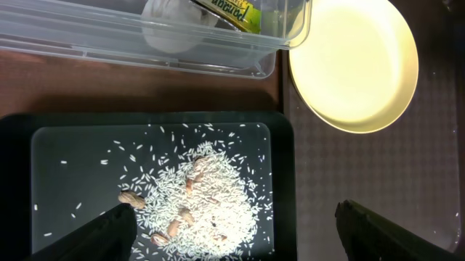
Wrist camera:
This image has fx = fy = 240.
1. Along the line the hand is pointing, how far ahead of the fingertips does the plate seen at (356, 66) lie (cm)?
24.7 cm
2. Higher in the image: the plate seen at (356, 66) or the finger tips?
the plate seen at (356, 66)
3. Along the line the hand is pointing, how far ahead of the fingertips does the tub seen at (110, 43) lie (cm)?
16.4 cm
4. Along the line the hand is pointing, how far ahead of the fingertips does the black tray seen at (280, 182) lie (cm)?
14.9 cm
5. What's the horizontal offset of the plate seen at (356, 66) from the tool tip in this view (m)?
0.162 m right
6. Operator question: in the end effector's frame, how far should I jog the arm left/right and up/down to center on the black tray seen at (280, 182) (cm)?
5.4 cm right; 10.2 cm down
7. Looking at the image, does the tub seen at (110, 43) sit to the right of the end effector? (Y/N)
N
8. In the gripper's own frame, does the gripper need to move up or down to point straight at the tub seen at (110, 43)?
up
